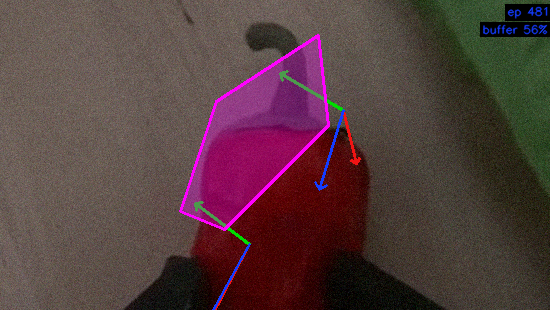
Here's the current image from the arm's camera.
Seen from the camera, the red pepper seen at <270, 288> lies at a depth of 9.4 centimetres.
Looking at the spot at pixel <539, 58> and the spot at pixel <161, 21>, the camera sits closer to the spot at pixel <539, 58>.
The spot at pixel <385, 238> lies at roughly 11.8 centimetres from the camera.
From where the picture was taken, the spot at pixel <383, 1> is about 12.2 centimetres away.
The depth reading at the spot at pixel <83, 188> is 12.6 centimetres.
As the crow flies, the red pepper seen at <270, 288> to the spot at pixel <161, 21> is 6.7 centimetres.
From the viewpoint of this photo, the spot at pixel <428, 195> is 11.8 centimetres away.
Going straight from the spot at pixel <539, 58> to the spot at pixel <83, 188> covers 9.4 centimetres.
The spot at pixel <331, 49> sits 12.2 centimetres from the camera.
